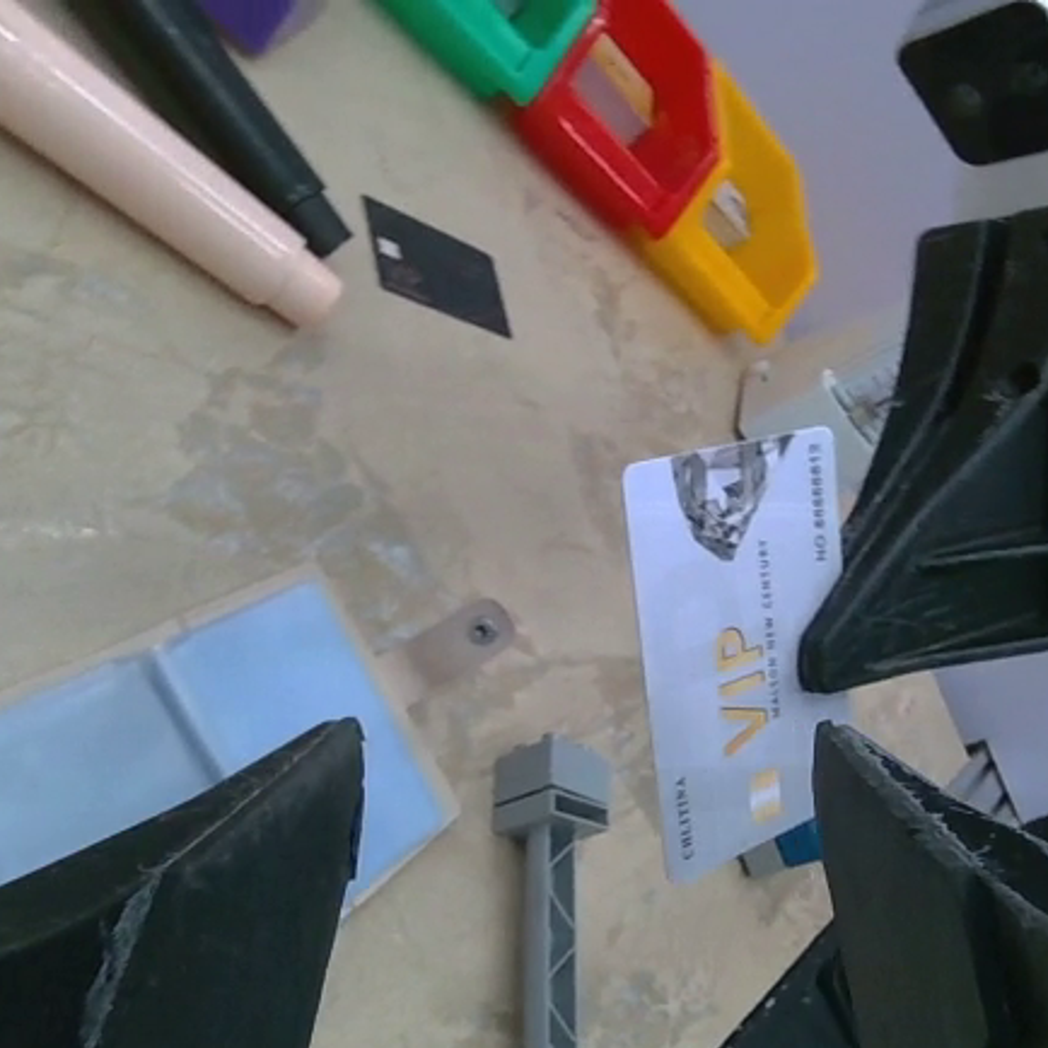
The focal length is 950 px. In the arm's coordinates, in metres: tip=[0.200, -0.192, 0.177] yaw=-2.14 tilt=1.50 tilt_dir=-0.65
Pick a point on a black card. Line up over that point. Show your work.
Black card: pixel (431, 266)
Where the gripper would land: (114, 938)
Error right in the image ~ 0.047 m
Error up in the image ~ 0.325 m
Image right, in the arm's axes = (cos(yaw), sin(yaw)) = (cos(-2.14), sin(-2.14)) = (-0.539, -0.842)
Image up, in the arm's axes = (-sin(yaw), cos(yaw)) = (0.842, -0.539)
Move = error right * image right + error up * image up = 0.047 * (-0.539, -0.842) + 0.325 * (0.842, -0.539) = (0.248, -0.215) m
Goal = tip + move = (0.200, -0.192) + (0.248, -0.215) = (0.448, -0.407) m
Distance to move = sqrt(0.248**2 + (-0.215)**2) = 0.328 m
Lined up to begin with (within 0.02 m)? 0.328 >= 0.02, so no
